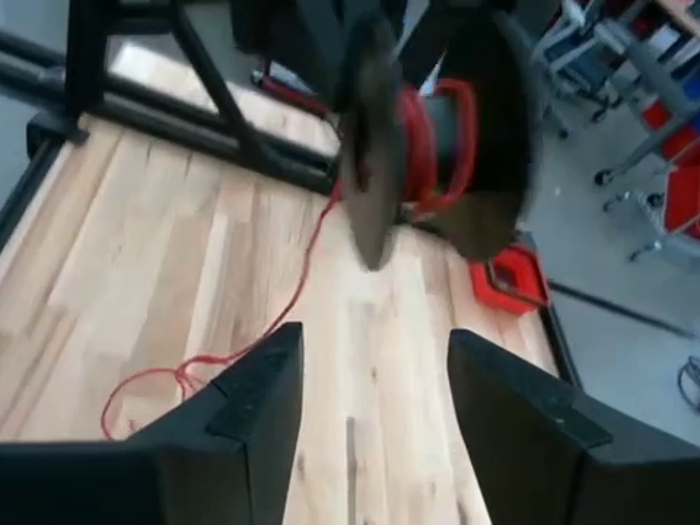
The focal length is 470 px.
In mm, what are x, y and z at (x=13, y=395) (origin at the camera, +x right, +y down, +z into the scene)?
(-274, 109, 371)

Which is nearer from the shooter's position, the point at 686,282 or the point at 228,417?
the point at 228,417

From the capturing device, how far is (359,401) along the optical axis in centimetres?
52.4

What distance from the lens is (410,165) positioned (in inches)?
4.48

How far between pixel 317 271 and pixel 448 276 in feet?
0.75

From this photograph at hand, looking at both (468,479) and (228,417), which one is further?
(468,479)

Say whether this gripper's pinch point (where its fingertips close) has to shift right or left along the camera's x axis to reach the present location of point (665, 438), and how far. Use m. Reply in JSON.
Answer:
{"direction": "right", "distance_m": 0.033}

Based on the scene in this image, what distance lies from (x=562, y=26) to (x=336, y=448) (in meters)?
3.24

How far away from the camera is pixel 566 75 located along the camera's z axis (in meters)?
3.38

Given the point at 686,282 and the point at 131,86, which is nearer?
the point at 131,86

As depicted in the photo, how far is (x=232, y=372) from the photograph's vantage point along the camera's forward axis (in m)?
0.08

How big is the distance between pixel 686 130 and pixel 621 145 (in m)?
1.13

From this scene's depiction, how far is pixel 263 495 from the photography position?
0.07 metres

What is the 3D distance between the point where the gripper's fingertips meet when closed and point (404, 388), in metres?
0.48

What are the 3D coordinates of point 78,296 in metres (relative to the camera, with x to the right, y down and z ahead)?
(-0.261, 0.033, 0.441)

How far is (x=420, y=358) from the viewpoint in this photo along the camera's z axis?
0.60 m

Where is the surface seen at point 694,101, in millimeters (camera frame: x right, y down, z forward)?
(2145, -1004, 2984)

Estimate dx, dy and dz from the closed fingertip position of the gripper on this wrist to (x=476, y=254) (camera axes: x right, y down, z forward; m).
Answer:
(0.027, -0.021, 0.021)

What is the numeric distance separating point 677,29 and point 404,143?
4283 mm

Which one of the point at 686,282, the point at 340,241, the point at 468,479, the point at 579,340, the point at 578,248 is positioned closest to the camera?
the point at 468,479

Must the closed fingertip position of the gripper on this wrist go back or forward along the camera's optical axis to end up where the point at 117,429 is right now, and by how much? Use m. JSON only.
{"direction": "forward", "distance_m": 0.284}

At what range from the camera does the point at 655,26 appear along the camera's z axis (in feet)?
11.45

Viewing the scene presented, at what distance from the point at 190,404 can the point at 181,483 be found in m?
0.03

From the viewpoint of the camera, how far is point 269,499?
0.07m

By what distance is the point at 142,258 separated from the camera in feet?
1.63

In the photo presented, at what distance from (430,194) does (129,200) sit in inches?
19.69

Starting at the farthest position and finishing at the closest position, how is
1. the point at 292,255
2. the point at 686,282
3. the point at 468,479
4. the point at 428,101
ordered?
1. the point at 686,282
2. the point at 292,255
3. the point at 468,479
4. the point at 428,101
